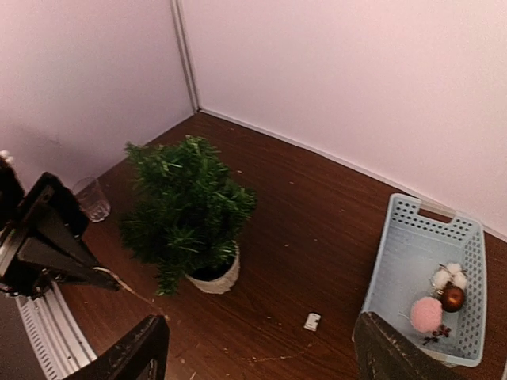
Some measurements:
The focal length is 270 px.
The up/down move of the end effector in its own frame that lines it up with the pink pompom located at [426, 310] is 23.5 centimeters down.
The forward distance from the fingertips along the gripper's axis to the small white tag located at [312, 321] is 21.6 centimeters.
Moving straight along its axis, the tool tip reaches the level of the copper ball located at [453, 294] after 18.8 centimeters.
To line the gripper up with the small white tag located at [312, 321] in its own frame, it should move 8.8 centimeters right and 27.3 centimeters down.
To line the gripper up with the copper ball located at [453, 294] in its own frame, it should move 33.7 centimeters right and 22.3 centimeters down.
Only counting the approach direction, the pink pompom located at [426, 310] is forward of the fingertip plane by 17.6 centimeters.
